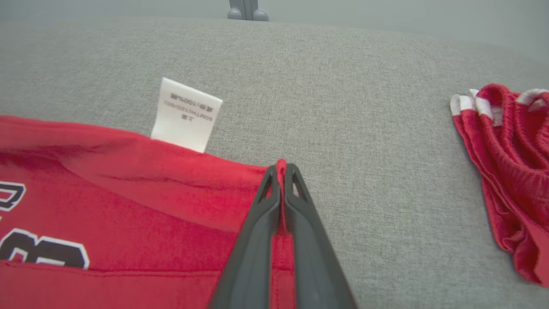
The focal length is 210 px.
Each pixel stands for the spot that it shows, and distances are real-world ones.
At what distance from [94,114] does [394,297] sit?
0.283 meters

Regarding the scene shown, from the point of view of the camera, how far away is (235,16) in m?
0.564

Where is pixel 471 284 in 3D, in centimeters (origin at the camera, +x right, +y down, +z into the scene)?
(13.1, 8.7, 13.1)

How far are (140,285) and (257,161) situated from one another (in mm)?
111

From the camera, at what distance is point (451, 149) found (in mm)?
179

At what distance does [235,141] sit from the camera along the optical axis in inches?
7.05

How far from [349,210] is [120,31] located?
34.8 centimetres

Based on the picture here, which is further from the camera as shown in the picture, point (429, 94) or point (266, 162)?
point (429, 94)

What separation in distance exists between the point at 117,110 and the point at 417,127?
0.911 feet

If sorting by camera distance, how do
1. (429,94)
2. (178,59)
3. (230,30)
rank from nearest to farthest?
(429,94)
(178,59)
(230,30)

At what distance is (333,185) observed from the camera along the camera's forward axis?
162mm

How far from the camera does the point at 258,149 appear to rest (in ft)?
0.574

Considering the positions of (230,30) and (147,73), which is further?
(230,30)

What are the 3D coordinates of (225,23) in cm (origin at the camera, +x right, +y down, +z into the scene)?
(-6.4, -17.4, 28.3)

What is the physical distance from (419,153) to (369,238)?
0.286ft

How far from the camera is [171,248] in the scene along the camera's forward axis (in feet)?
0.455

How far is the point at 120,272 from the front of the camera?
5.20 inches

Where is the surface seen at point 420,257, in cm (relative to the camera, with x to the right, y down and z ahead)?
(9.9, 7.1, 13.9)

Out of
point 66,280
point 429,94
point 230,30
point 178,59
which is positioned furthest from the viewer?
point 230,30

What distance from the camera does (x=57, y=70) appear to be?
0.231 meters

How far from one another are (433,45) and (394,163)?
8.09 inches

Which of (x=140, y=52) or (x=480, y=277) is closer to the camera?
(x=480, y=277)

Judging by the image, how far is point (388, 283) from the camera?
5.22 inches
